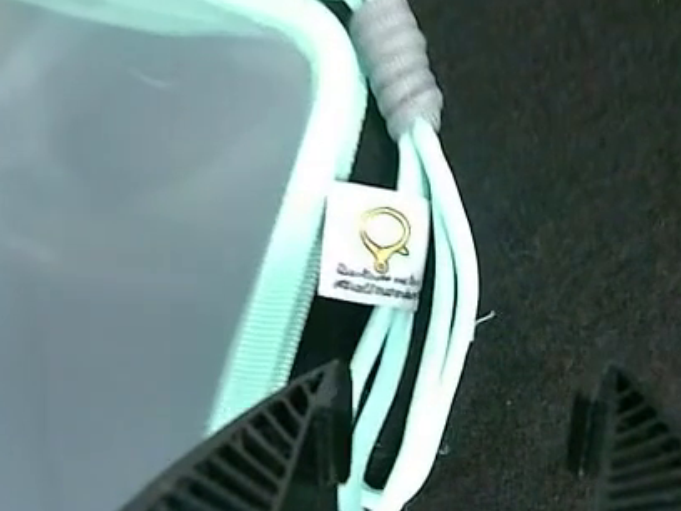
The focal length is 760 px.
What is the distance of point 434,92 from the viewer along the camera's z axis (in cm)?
20.5

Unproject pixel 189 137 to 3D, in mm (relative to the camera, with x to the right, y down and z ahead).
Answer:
(-46, -36, 233)

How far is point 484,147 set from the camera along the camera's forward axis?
0.21 meters

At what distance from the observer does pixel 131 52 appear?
0.24 metres

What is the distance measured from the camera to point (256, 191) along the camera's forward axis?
0.735 ft

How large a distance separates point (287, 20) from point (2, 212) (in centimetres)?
11.4

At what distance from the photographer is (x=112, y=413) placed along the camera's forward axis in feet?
0.77

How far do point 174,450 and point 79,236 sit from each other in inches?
2.88

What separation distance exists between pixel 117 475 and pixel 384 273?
106 mm

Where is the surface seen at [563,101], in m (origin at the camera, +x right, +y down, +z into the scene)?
(0.060, -0.042, 0.202)

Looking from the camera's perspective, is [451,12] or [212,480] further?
[451,12]

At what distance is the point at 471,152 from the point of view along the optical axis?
20.8cm

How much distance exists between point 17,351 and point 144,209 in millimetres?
62

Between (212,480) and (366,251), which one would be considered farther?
(366,251)

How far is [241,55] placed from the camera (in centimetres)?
22.6

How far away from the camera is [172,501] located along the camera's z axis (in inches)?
3.94

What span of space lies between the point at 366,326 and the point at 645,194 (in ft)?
0.27

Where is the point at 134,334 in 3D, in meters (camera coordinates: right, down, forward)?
(-0.063, 0.024, 0.234)

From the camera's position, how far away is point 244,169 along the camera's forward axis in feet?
0.74

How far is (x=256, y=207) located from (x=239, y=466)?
0.12 metres
